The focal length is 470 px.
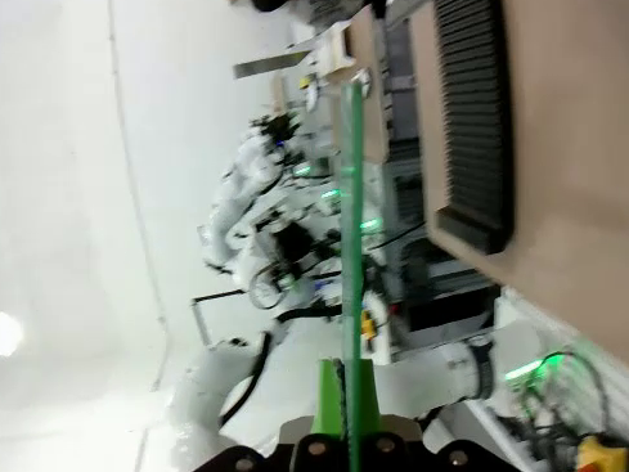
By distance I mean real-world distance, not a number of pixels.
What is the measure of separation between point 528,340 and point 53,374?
545.6 cm

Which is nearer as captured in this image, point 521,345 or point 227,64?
point 521,345

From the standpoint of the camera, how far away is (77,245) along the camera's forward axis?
4845 millimetres

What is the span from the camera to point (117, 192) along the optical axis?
4761 millimetres

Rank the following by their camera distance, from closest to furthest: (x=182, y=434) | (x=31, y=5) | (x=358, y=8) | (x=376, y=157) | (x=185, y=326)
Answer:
(x=182, y=434)
(x=376, y=157)
(x=358, y=8)
(x=31, y=5)
(x=185, y=326)

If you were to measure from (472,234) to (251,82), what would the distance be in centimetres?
440.3

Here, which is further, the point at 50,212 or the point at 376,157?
the point at 50,212

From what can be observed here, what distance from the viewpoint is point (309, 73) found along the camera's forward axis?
2.412 m

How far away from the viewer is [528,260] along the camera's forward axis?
594mm

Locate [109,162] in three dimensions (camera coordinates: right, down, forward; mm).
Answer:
(-2210, -807, 4644)

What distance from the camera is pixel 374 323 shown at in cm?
208.5

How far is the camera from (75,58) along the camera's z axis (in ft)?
13.816

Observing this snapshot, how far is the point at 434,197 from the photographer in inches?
34.83

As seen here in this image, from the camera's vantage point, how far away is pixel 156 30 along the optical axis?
14.109ft

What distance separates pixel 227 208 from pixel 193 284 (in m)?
3.551

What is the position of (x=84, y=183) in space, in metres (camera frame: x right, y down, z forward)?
(-2.530, -0.599, 4.651)

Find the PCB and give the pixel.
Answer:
[355,274]

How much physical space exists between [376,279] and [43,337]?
490.3cm
